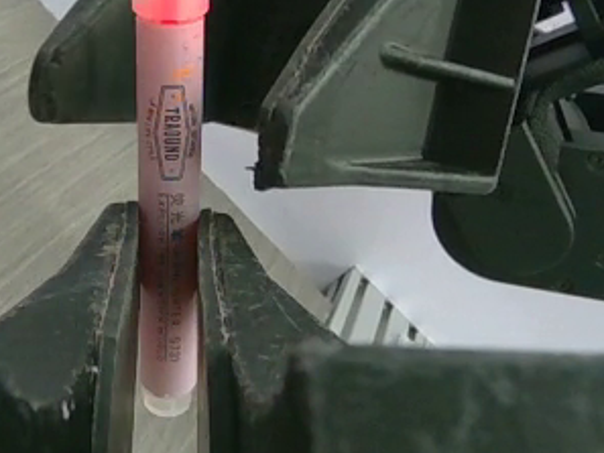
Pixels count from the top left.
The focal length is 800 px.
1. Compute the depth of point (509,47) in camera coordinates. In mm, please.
roughly 172 mm
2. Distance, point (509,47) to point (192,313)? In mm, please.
roughly 86 mm
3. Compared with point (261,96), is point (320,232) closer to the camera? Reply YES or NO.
NO
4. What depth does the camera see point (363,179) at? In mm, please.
roughly 140 mm
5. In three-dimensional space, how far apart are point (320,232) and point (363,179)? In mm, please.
roughly 580 mm
